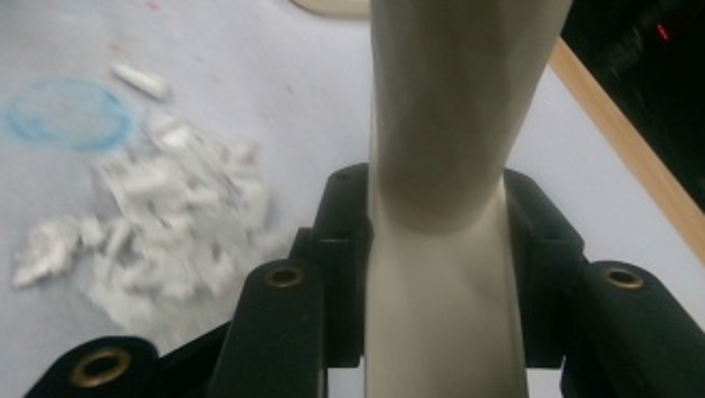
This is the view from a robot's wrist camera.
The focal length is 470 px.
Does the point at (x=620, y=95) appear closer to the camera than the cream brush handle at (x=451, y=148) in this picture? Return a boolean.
false
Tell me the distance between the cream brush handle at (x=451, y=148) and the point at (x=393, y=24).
0.02 meters
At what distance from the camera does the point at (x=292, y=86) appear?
0.29 meters
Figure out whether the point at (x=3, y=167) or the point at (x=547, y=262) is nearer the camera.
the point at (x=547, y=262)
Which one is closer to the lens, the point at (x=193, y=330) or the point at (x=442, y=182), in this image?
the point at (x=442, y=182)
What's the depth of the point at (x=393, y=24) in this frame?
0.06 meters
